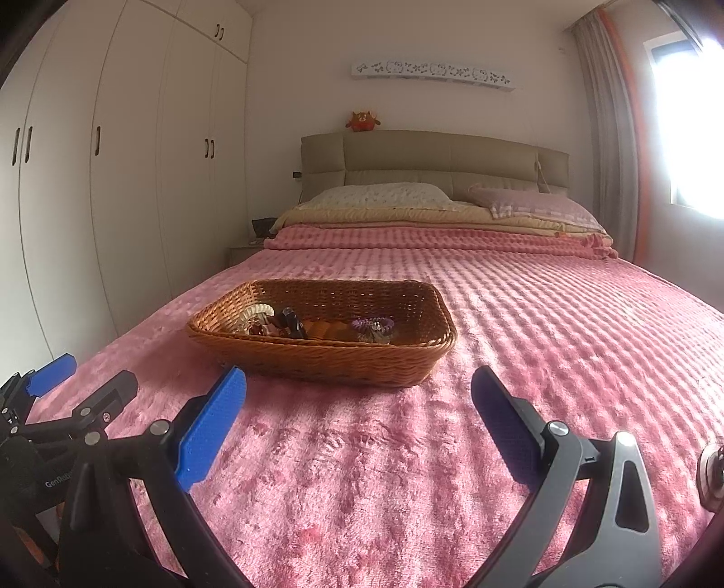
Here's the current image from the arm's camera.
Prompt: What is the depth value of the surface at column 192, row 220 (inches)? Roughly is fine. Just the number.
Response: 53

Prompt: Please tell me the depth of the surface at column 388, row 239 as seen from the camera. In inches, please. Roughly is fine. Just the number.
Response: 40

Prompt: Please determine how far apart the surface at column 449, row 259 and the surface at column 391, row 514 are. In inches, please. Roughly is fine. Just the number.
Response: 29

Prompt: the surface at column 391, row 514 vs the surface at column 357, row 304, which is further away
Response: surface at column 357, row 304

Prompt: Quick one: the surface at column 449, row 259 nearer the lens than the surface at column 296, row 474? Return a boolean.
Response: false

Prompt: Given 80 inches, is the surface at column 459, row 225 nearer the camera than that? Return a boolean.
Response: true

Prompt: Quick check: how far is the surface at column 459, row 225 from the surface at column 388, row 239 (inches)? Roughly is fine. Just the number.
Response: 14

